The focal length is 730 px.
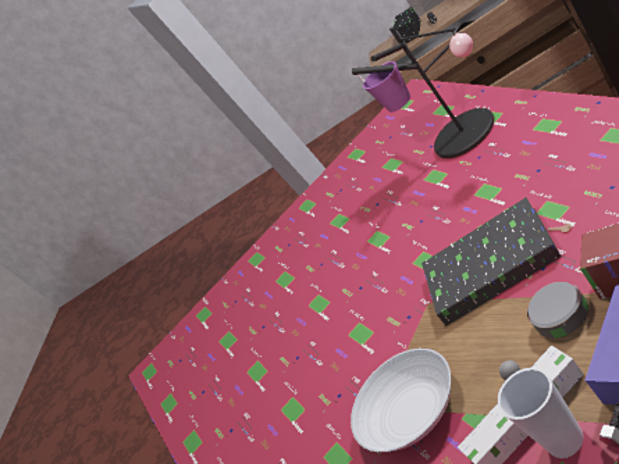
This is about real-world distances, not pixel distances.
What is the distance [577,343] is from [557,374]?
85mm

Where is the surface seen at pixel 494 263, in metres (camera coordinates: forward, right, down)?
(1.175, 0.303, 0.051)

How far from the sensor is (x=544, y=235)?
1.141m

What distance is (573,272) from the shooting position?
1.086m

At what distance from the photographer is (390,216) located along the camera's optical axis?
155.6 centimetres

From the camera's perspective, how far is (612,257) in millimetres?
957

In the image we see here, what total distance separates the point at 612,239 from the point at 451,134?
2.192 ft

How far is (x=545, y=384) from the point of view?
86.4 centimetres

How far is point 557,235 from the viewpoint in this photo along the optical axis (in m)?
1.170

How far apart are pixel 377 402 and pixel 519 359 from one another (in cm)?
24.5

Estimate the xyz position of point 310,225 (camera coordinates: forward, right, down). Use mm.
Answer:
(1761, 5, -14)

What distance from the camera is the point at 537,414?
81.4cm

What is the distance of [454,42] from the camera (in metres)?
1.340

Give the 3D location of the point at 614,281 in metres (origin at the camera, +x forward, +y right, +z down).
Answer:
(0.981, 0.425, 0.068)

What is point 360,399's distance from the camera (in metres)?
1.155
